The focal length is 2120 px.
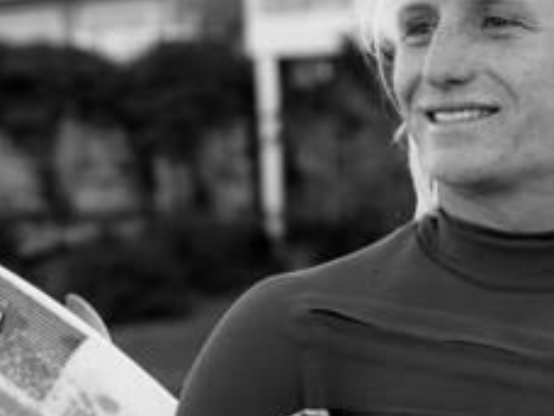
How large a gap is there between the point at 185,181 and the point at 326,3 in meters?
4.74

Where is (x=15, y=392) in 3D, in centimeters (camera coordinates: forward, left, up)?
(260, 32, -22)

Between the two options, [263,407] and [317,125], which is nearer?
[263,407]

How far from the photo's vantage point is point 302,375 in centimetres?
192

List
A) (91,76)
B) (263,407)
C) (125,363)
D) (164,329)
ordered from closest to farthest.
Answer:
1. (263,407)
2. (125,363)
3. (164,329)
4. (91,76)

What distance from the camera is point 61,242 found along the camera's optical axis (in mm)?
43001

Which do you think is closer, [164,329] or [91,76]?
[164,329]

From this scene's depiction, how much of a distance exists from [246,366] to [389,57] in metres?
0.52

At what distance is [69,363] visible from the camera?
2561mm

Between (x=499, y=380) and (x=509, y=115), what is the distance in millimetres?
248

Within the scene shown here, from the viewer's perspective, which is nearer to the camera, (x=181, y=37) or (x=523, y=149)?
(x=523, y=149)

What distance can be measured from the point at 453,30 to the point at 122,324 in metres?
35.7

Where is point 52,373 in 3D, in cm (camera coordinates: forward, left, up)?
(257, 27, -20)

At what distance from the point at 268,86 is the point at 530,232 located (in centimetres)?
4062

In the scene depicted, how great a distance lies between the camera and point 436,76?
1967mm

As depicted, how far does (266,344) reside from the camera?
1.93m

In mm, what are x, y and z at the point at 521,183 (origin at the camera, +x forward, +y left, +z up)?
(1969, -227, 23)

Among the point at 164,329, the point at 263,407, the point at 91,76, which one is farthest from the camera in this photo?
the point at 91,76

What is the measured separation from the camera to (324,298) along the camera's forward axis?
6.41 feet

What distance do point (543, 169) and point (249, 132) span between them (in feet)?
135

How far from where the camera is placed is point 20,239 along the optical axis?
43.2 meters

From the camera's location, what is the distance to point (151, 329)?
122 ft

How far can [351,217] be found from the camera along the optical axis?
131 feet
